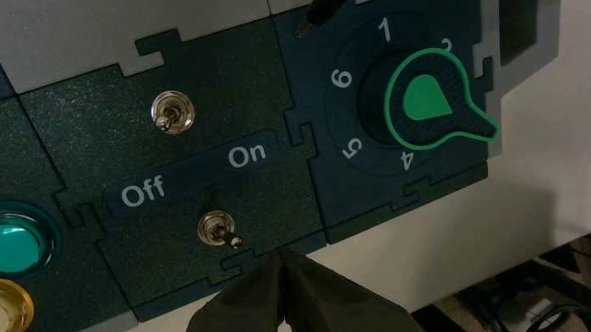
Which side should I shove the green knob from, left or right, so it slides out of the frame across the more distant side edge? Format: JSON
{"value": "right"}

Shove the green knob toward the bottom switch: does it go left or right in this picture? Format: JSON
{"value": "left"}

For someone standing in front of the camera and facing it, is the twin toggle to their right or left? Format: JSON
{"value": "right"}

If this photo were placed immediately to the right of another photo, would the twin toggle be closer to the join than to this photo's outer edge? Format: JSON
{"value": "yes"}

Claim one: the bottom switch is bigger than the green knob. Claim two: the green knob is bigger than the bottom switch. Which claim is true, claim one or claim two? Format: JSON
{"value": "claim two"}

